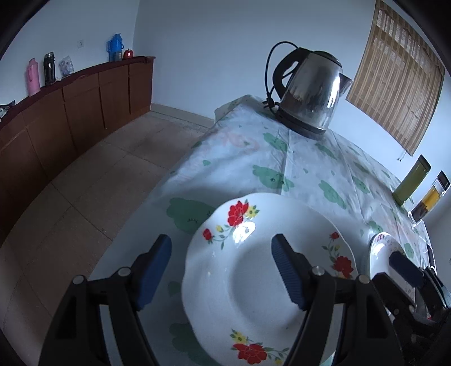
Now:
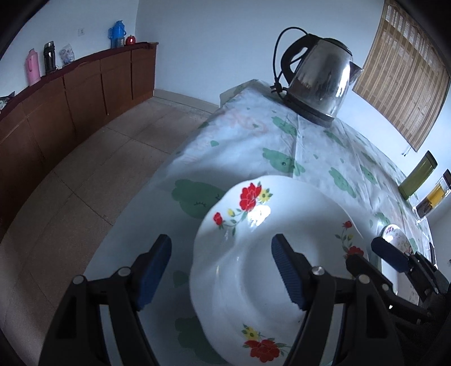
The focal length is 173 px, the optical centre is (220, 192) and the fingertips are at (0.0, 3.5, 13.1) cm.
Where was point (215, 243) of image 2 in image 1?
[205, 256]
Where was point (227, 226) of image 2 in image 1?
[215, 240]
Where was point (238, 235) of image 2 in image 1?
[226, 249]
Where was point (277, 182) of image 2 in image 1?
[264, 199]
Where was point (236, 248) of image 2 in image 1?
[225, 260]
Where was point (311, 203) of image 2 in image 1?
[298, 218]
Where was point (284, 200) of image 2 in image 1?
[270, 215]
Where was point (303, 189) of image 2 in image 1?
[290, 205]
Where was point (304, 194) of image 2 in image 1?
[291, 209]
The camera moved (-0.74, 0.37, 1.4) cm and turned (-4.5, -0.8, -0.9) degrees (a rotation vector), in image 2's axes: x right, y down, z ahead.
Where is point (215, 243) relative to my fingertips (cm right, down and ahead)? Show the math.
Match in image 1: (205, 256)
Lens distortion: small
Corrected for the turn = (205, 256) rotated by (4.5, 0.8, 0.9) degrees = (207, 241)
Parallax in x = 207 - 215 = -8 px, too small to triangulate
Depth ≈ 11.5 cm
Right of the camera = (x - centre x) × depth / focal length = (215 - 220) × 11.5 / 173 = -0.3 cm
Down from the camera = (y - centre y) × depth / focal length = (243 - 192) × 11.5 / 173 = 3.4 cm
From the fingertips = (right, down, depth) - fingertips = (-0.3, 3.4, 11.5) - (0.0, 3.5, 13.1) = (-0.3, -0.1, -1.6) cm
Between the fingers? yes
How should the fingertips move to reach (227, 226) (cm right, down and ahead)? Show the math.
Match in image 1: (215, 240)
Lens distortion: small
Corrected for the turn = (215, 240) rotated by (4.5, 0.8, 0.9) degrees = (217, 226)
Parallax in x = 217 - 227 = -10 px
Pixels from centre = 217 - 220 = -3 px
Depth = (focal length × move right - pixels from centre × move ahead) / parallax = (173 × (-0.74) - (-3) × 1.4) / (-10) = (-128.02 - (-4.2)) / (-10) = -123.82 / (-10) = 12.4 cm
Right of the camera = (x - centre x) × depth / focal length = (227 - 220) × 12.4 / 173 = 0.5 cm
Down from the camera = (y - centre y) × depth / focal length = (226 - 192) × 12.4 / 173 = 2.4 cm
From the fingertips = (right, down, depth) - fingertips = (0.5, 2.4, 12.4) - (0.0, 3.5, 13.1) = (0.5, -1.1, -0.7) cm
Between the fingers? maybe
